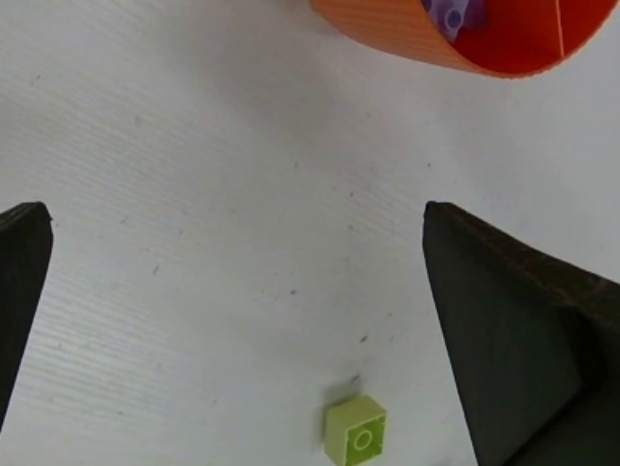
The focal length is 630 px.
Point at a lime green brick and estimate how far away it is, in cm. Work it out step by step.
Pixel: (354, 423)
Edge pixels: (324, 444), (384, 420)
Apparent size = √((384 − 324)² + (444 − 420)²) = 65 px
Actual size ≈ 3.9 cm
Distance = focal length × actual size / apparent size = 630 × 3.9 / 65 = 37.8 cm
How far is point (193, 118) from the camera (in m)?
0.29
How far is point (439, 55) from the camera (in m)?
0.24
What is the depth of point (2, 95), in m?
0.24
